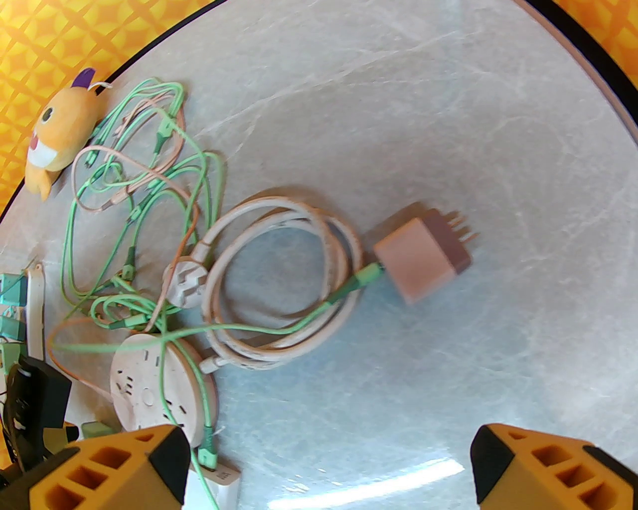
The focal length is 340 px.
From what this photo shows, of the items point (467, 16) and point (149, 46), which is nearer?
point (467, 16)

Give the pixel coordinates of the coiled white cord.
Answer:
(279,279)

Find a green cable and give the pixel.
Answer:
(279,328)

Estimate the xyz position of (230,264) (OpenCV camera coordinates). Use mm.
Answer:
(-67, -6, 243)

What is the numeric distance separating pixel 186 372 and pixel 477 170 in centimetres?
24.3

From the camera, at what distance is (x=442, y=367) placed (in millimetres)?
193

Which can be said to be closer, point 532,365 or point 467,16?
point 532,365

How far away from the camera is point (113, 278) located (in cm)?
27.2

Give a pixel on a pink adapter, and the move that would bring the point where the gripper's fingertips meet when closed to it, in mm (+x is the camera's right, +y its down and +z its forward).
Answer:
(424,254), offset (55, -59, 89)

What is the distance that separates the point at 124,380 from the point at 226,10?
0.435 meters

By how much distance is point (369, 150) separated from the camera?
0.742 feet

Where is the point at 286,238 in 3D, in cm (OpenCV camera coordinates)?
(-2.3, -2.3, 23.4)

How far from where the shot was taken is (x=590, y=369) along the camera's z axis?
160 millimetres

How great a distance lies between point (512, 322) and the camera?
0.603 ft

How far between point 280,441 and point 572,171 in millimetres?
290

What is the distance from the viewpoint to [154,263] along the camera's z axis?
0.875 ft

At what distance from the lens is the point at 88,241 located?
0.305 metres

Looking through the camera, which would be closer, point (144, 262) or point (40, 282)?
point (144, 262)

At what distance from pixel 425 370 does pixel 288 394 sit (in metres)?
0.093

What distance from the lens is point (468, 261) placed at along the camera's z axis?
175 millimetres
